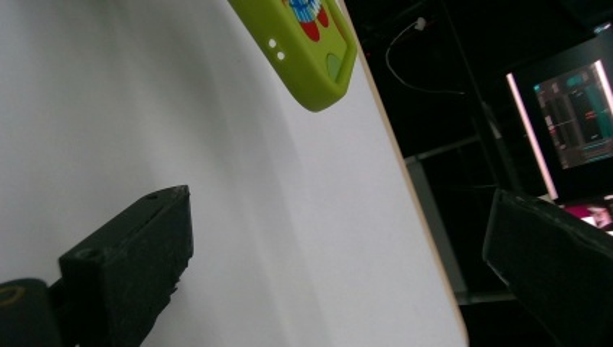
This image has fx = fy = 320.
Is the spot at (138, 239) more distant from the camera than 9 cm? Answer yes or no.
No
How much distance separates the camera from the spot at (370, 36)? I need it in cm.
137.2
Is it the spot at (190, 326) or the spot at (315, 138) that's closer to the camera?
spot at (190, 326)
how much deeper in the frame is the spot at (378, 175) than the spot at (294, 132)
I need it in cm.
10.3
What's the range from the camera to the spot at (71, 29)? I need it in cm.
12.4
